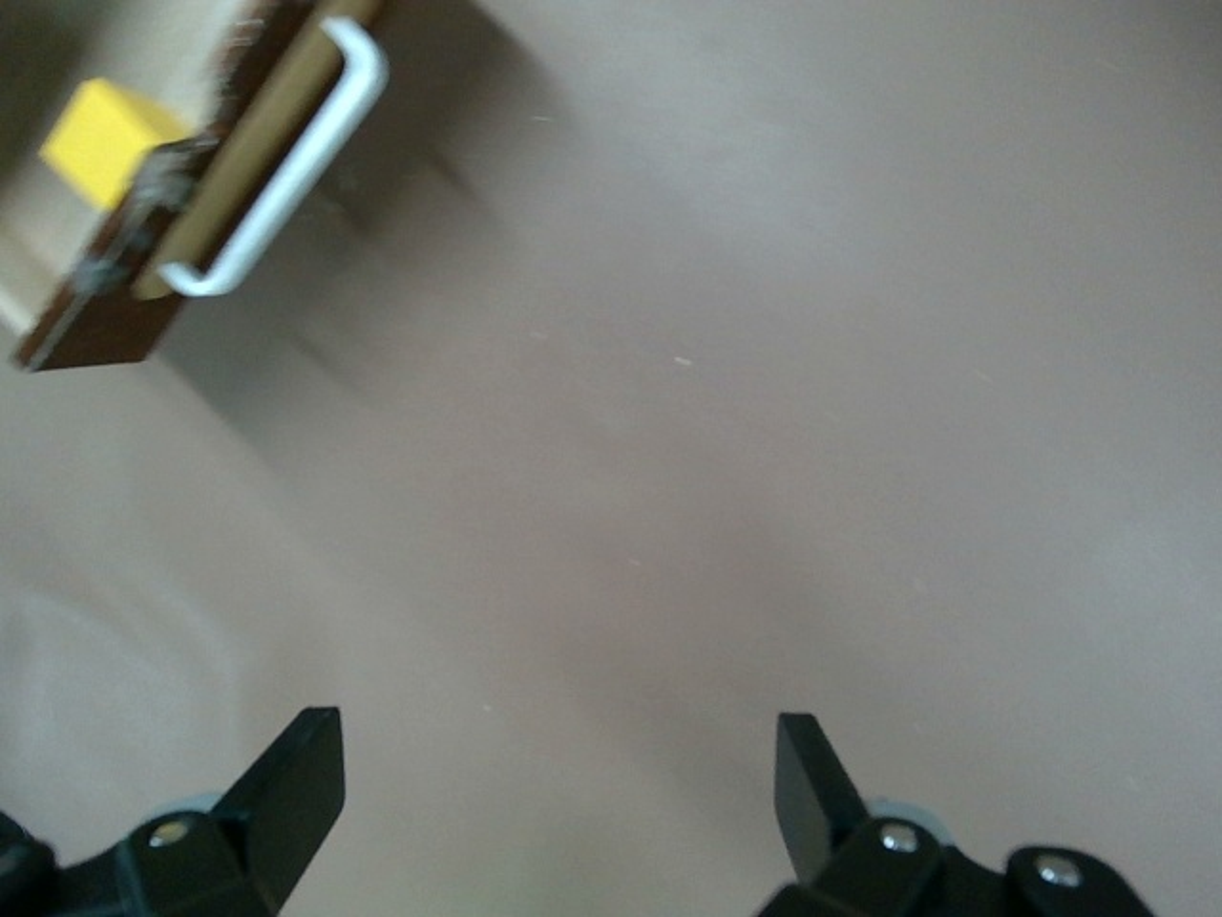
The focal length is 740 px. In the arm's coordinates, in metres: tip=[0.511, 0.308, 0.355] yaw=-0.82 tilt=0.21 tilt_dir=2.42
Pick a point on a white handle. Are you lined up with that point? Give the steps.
White handle: pixel (363, 81)
Going straight down, the gripper lands at: (701, 476)
Error right in the image: about -0.158 m
Error up in the image: about 0.222 m
Image right, in the arm's axes = (cos(yaw), sin(yaw)) = (cos(-0.82), sin(-0.82)) = (0.682, -0.731)
Image up, in the arm's axes = (-sin(yaw), cos(yaw)) = (0.731, 0.682)
Move = error right * image right + error up * image up = -0.158 * (0.682, -0.731) + 0.222 * (0.731, 0.682) = (0.055, 0.267) m
New position = tip + move = (0.511, 0.308) + (0.055, 0.267) = (0.566, 0.575) m
Length of the move = sqrt(0.055^2 + 0.267^2) = 0.273 m
Lined up (within 0.02 m)? 0.273 >= 0.02, so no
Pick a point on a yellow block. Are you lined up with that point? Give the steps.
Yellow block: pixel (107, 128)
Going straight down, the gripper lands at: (701, 476)
Error right in the image: about -0.286 m
Error up in the image: about 0.202 m
Image right, in the arm's axes = (cos(yaw), sin(yaw)) = (cos(-0.82), sin(-0.82)) = (0.682, -0.731)
Image up, in the arm's axes = (-sin(yaw), cos(yaw)) = (0.731, 0.682)
Move = error right * image right + error up * image up = -0.286 * (0.682, -0.731) + 0.202 * (0.731, 0.682) = (-0.047, 0.347) m
New position = tip + move = (0.511, 0.308) + (-0.047, 0.347) = (0.464, 0.655) m
Length of the move = sqrt((-0.047)^2 + 0.347^2) = 0.350 m
Lined up (within 0.02 m)? 0.350 >= 0.02, so no
